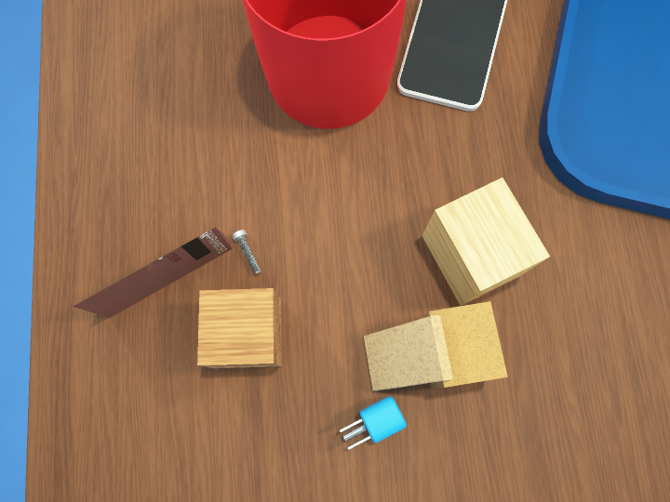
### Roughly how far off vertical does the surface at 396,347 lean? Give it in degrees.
32 degrees

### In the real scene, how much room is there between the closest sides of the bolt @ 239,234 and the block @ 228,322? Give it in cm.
1.9 cm

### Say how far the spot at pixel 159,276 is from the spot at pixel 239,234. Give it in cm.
6.8 cm

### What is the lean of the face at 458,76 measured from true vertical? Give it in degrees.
90 degrees

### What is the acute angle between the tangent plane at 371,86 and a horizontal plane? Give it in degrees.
88 degrees

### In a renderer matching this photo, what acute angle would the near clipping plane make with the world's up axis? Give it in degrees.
76 degrees

